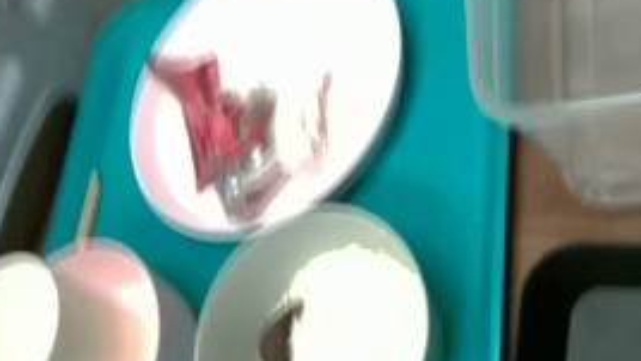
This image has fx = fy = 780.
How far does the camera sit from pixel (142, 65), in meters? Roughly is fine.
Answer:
0.56
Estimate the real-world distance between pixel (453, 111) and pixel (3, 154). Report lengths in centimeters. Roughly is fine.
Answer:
29
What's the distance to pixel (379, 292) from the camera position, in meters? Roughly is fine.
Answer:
0.38
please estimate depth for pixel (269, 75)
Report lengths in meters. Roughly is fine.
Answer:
0.48
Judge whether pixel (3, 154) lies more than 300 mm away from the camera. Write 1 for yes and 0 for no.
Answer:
1
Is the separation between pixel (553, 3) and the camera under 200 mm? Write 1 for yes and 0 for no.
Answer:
0
